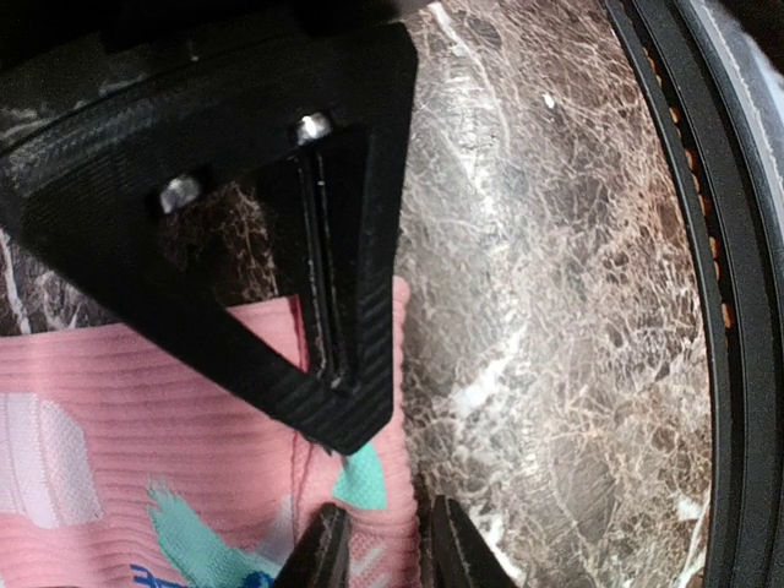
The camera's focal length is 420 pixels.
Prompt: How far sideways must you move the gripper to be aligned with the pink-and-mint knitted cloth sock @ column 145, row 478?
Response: That's 6.6 cm left.

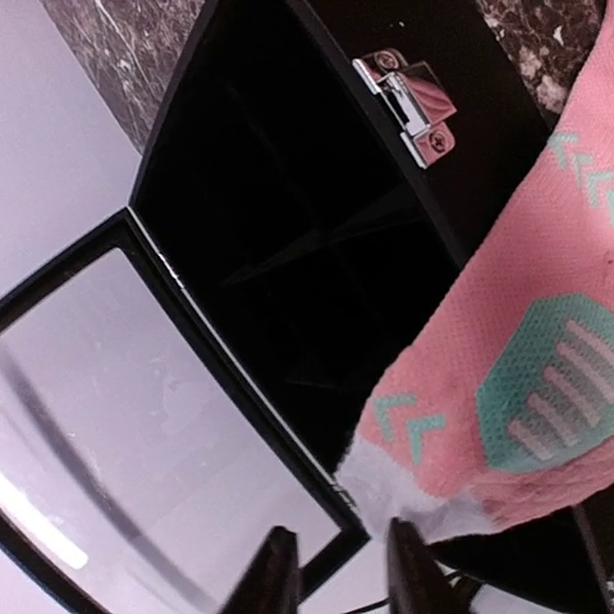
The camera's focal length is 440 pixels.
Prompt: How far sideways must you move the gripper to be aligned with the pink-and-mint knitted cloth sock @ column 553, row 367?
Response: That's 4.8 cm right.

